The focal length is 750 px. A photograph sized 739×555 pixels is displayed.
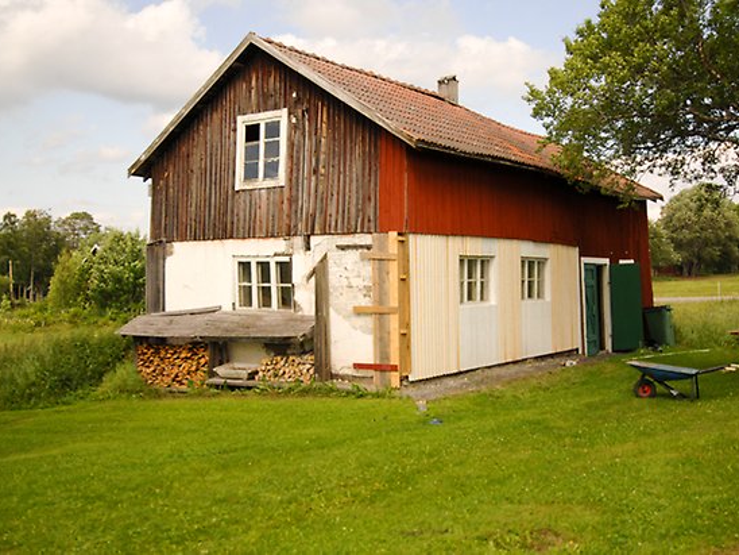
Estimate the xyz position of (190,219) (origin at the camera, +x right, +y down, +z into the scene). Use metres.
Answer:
(-3.78, -1.23, 15.86)

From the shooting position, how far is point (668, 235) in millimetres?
62908

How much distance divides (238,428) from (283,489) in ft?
10.7

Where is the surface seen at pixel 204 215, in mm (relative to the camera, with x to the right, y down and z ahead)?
(-3449, -1296, 15645)

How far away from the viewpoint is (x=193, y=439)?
32.1 ft

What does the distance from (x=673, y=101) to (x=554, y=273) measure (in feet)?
18.6

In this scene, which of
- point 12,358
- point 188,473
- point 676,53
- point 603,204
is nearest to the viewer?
point 188,473

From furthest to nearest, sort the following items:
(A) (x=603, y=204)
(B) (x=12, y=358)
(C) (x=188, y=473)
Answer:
(A) (x=603, y=204), (B) (x=12, y=358), (C) (x=188, y=473)

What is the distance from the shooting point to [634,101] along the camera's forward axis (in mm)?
12503

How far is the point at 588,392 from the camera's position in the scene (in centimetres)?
1236

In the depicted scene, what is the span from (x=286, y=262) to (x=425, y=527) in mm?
9045

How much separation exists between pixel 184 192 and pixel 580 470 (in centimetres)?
1120

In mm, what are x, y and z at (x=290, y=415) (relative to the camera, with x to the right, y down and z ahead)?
(-1189, 2074, 11264)

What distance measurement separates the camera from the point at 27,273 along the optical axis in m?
74.1

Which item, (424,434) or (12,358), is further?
(12,358)

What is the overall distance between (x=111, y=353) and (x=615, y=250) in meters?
12.8

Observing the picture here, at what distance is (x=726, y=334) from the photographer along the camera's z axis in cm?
1971

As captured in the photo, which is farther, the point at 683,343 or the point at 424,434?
the point at 683,343

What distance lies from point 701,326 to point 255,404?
13.7 metres

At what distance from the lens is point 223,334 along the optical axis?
1402 centimetres

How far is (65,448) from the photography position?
32.2ft

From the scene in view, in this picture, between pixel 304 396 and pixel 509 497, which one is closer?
pixel 509 497

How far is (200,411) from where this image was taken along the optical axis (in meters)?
12.1
